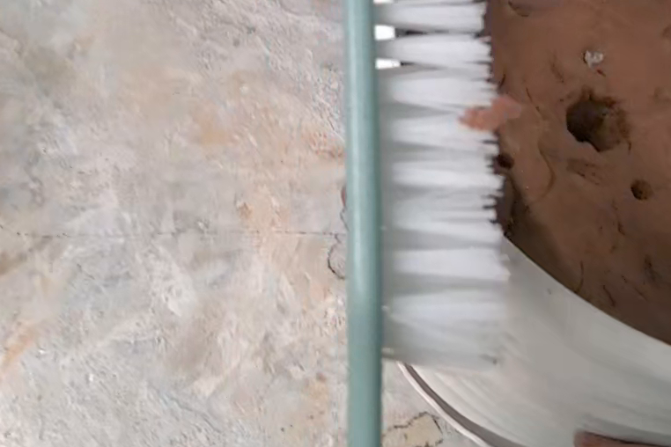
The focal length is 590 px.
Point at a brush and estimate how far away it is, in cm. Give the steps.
Position in the image: (400, 175)
Edges: (348, 242), (502, 241)
Span in the image = sqrt((502 - 348)^2 + (242 - 241)^2) = 154 px
Physical span: about 2.4 cm
Depth = focal length * physical span / span in the image = 590 * 2.4 / 154 = 9.2 cm
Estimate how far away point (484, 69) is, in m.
0.102
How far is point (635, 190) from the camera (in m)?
0.201
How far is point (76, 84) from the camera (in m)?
0.357
